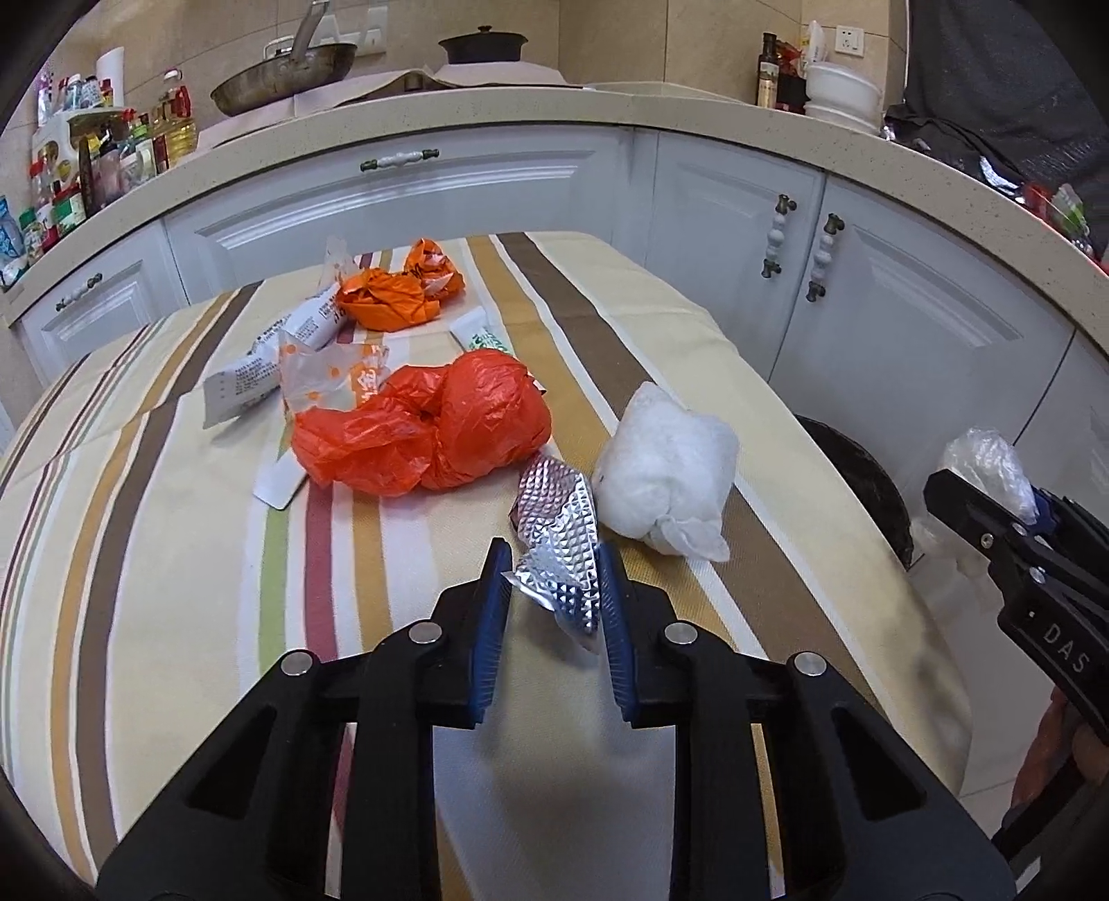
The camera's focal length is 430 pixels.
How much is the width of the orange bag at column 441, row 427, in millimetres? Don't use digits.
forty-six millimetres
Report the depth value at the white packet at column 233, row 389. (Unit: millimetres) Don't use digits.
one hundred sixty-eight millimetres
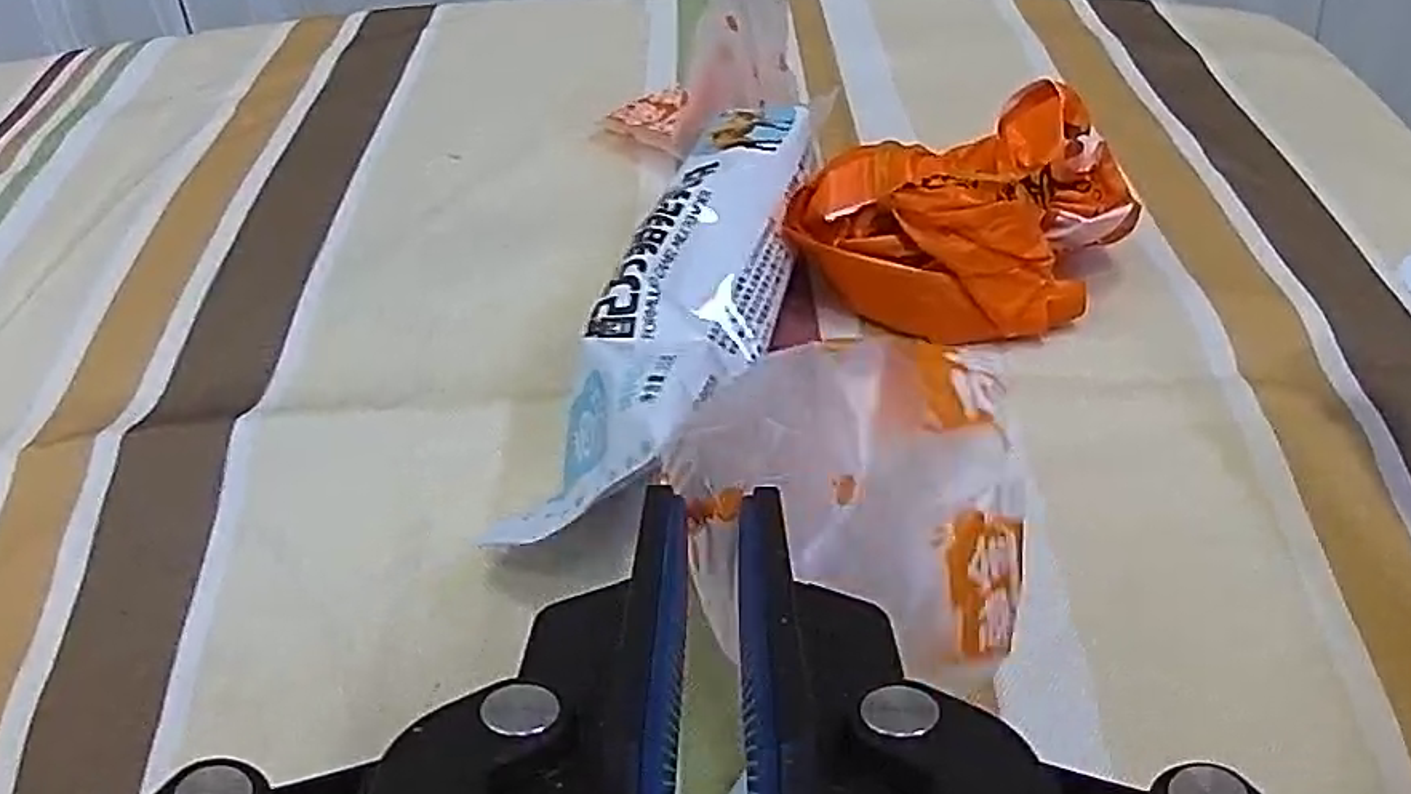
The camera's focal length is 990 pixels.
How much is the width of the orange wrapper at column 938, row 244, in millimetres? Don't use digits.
forty-three millimetres
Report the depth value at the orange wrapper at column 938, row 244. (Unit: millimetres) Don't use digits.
two hundred five millimetres
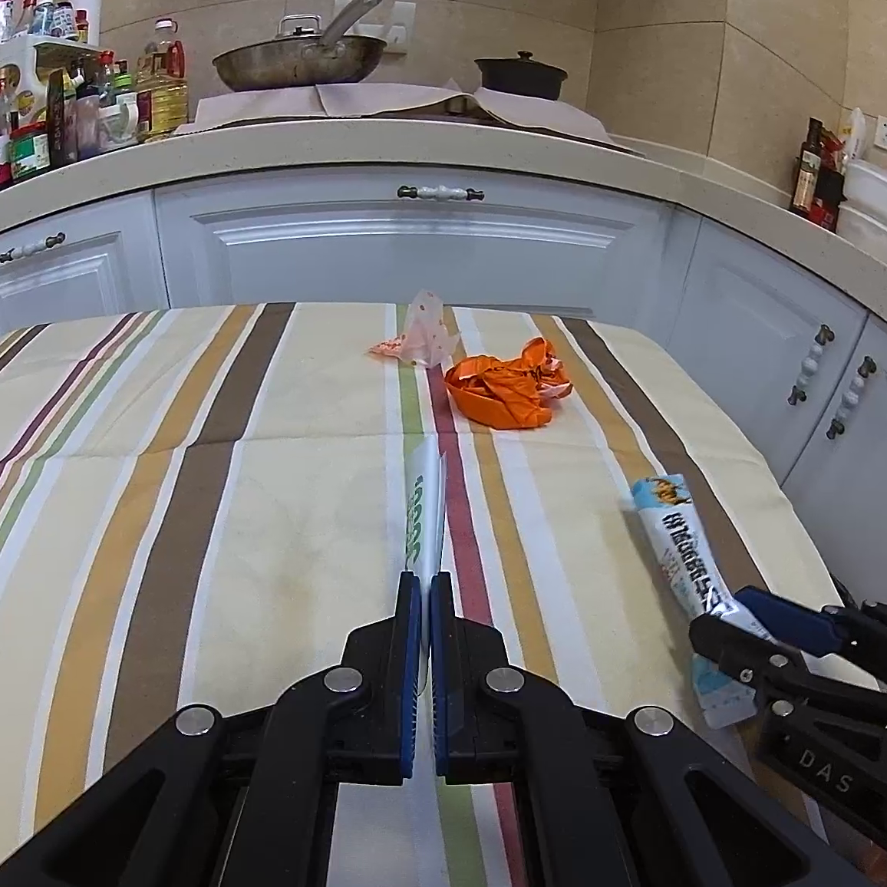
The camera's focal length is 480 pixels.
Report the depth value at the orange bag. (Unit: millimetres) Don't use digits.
two hundred seventy-eight millimetres
